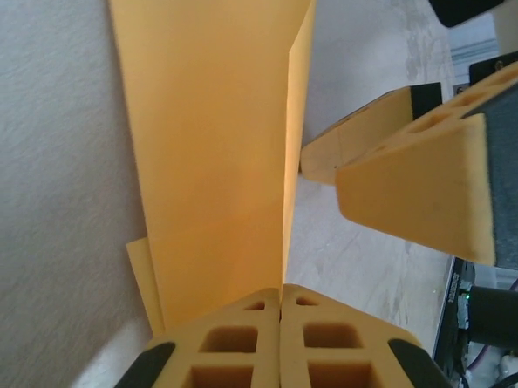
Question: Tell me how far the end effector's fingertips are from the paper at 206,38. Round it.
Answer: 3 in

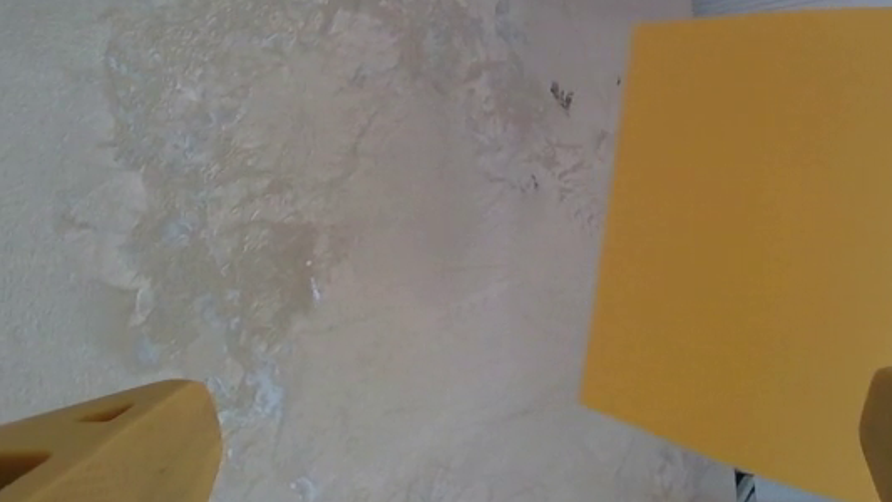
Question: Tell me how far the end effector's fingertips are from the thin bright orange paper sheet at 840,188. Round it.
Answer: 8 in

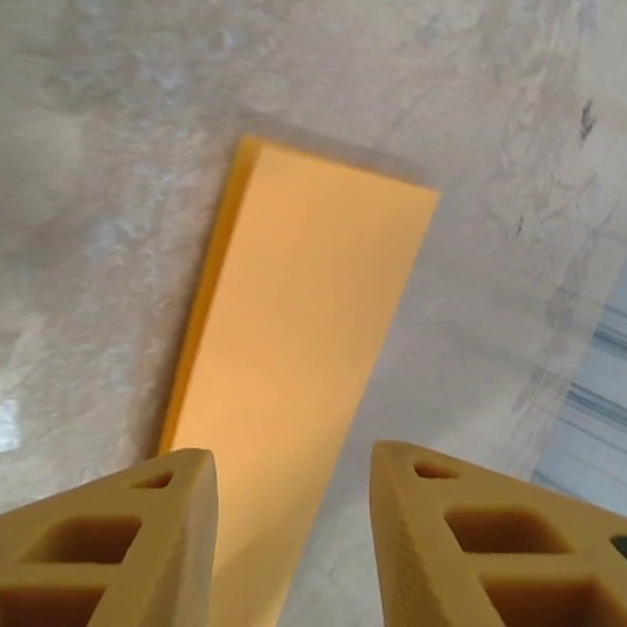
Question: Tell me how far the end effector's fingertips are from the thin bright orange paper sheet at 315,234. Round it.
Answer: 3 in

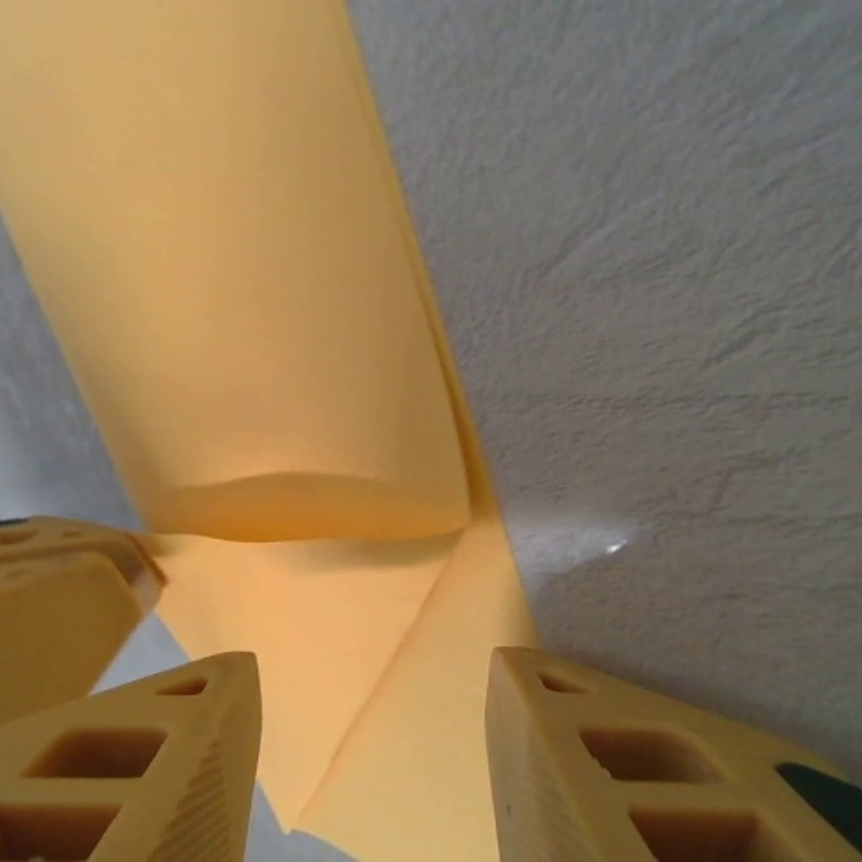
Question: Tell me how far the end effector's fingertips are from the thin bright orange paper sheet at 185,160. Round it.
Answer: 3 in

